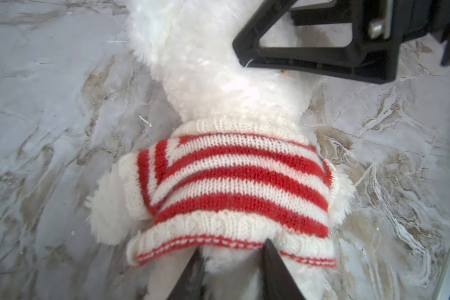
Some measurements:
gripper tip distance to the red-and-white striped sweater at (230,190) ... 4 centimeters
